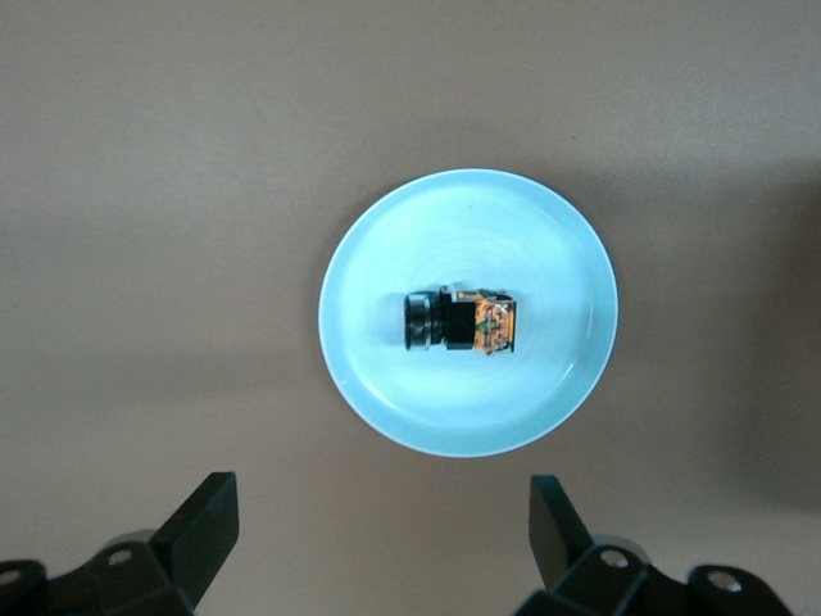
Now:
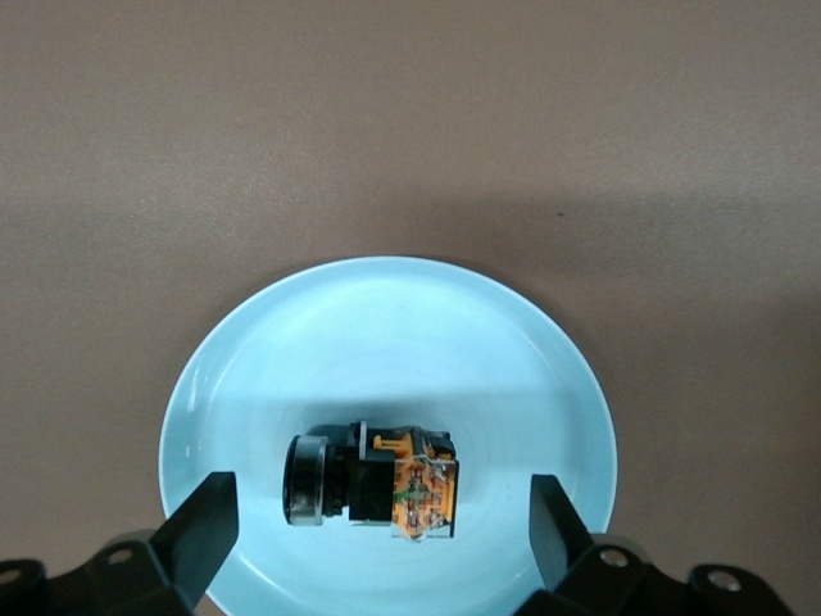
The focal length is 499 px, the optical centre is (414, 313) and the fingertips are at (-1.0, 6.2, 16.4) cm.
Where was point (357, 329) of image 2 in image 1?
[441, 223]
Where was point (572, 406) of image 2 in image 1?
[587, 267]
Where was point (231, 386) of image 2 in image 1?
[360, 269]
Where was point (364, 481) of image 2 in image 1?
[456, 316]
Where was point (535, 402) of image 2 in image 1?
[562, 266]
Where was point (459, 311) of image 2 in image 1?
[508, 206]
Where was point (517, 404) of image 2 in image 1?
[550, 268]
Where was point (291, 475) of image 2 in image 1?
[410, 316]
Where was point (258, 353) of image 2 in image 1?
[375, 244]
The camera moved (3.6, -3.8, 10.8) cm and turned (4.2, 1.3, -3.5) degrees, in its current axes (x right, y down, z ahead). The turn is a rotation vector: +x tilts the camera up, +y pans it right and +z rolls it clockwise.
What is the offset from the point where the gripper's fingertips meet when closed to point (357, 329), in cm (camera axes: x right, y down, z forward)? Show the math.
In image 1: (441, 223)
Lens distortion: small
Corrected for the turn = (441, 223) rotated by (-4.2, -1.3, 3.5) degrees = (434, 262)
Shift in x = 434 − 357 = 77 px
Pixels from centre = 434 − 414 = 20 px
Depth = (focal length × move right − pixels from centre × move ahead) ÷ shift = (499 × 3.6 − 20 × 10.8) ÷ 77 = (1796.4 − 216) ÷ 77 = 1580.4 ÷ 77 = 20.5 cm
Right of the camera = (x − centre x) × depth ÷ focal length = (357 − 414) × 20.5 ÷ 499 = -2.3 cm
Down from the camera = (y − centre y) × depth ÷ focal length = (329 − 313) × 20.5 ÷ 499 = 0.7 cm
Offset = (right, down, depth) − fingertips = (-2.3, 0.7, 20.5) − (-1.0, 6.2, 16.4) = (-1.3, -5.5, 4.1) cm
Between the fingers? no
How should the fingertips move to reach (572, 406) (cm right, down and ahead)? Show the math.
In image 1: (587, 267)
Lens distortion: small
Corrected for the turn = (587, 267) rotated by (-4.2, -1.3, 3.5) degrees = (575, 314)
Shift in y = 314 − 406 = -92 px
Pixels from centre = 314 − 313 = 1 px
Depth = (focal length × move down − pixels from centre × move ahead) ÷ shift = (499 × (-3.8) − 1 × 10.8) ÷ (-92) = (-1896.2 − 10.8) ÷ (-92) = -1907 ÷ (-92) = 20.7 cm
Right of the camera = (x − centre x) × depth ÷ focal length = (572 − 414) × 20.7 ÷ 499 = 6.6 cm
Down from the camera = (y − centre y) × depth ÷ focal length = (406 − 313) × 20.7 ÷ 499 = 3.9 cm
Offset = (right, down, depth) − fingertips = (6.6, 3.9, 20.7) − (-1.0, 6.2, 16.4) = (7.6, -2.3, 4.3) cm
Between the fingers? no
